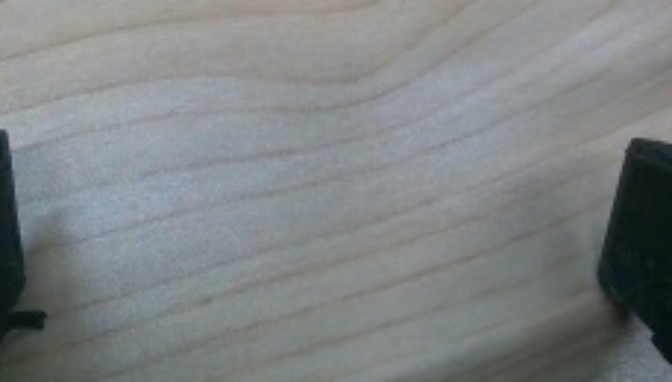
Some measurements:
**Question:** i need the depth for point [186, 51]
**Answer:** 0.111 m.

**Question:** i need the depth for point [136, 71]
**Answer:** 0.108 m.

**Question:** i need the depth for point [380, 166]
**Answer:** 0.109 m.

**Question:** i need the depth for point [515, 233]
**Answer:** 0.109 m.

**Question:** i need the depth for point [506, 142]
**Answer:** 0.114 m.

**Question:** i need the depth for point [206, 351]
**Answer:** 0.095 m.

